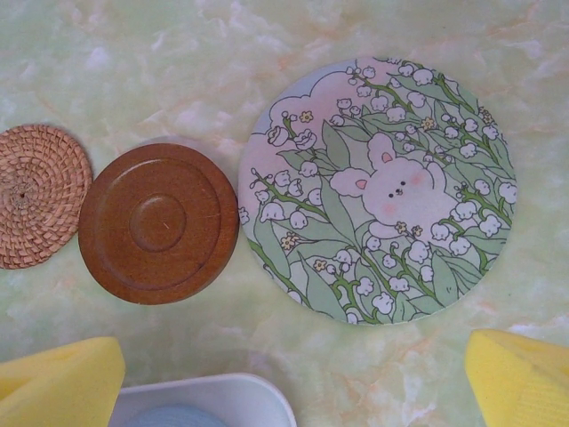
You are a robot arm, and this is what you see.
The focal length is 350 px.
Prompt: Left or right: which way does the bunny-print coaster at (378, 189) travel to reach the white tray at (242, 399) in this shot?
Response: Left

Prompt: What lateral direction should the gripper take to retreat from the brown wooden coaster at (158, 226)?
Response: Right

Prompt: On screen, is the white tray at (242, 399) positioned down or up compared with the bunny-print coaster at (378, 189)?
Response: Down

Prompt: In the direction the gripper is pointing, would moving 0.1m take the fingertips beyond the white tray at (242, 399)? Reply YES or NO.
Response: YES

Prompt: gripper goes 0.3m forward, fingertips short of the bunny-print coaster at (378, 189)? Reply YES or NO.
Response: NO

